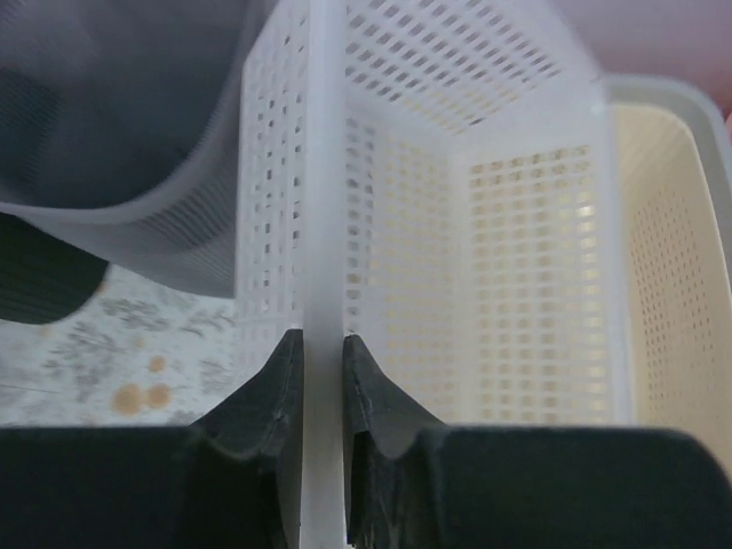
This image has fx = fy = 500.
(1) Camera distance of point [203, 405]? Roughly is fine. Tell me briefly.
Solution: About 559 millimeters from the camera.
(2) How much further away from here is point [57, 126] than point [268, 406]? Roughly is fine. Tell me briefly.
Solution: The gap is 370 millimeters.
(3) How much distance separates the camera from point [725, 188]? Roughly is fine. Tell me briefly.
Solution: Approximately 381 millimeters.
(4) Compared with point [79, 196], is point [311, 423] closer to the camera? Yes or no?
Solution: yes
(5) Give the depth of point [326, 295] relative to the camera. Roughly is fine. Tell me briefly.
Solution: Depth: 142 millimeters.
(6) Distance, point [311, 423] to point [79, 196]? Roughly is fine. Tell me briefly.
Solution: Straight line: 459 millimeters.
